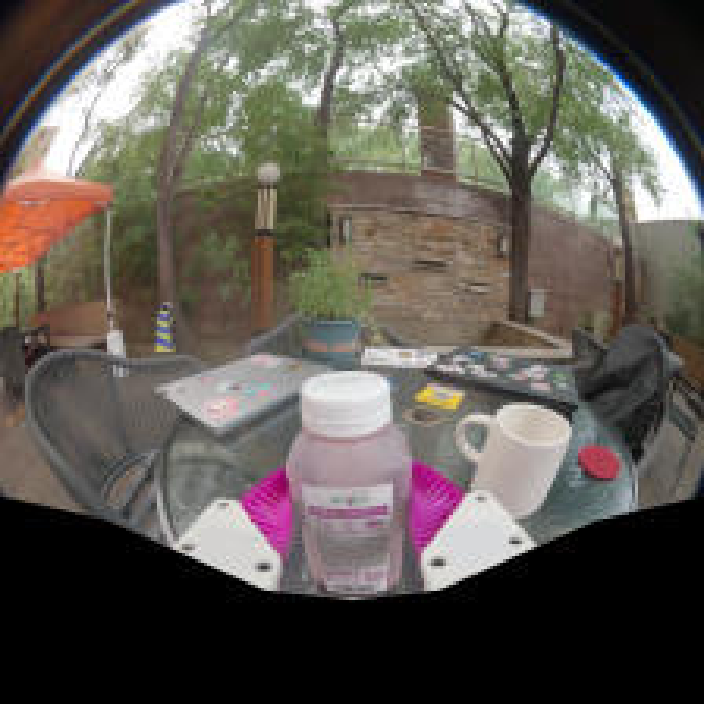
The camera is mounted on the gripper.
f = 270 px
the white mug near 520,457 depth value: 20cm
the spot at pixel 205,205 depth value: 241cm
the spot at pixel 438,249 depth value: 325cm
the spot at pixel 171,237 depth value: 237cm
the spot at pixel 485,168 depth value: 296cm
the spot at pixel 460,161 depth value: 295cm
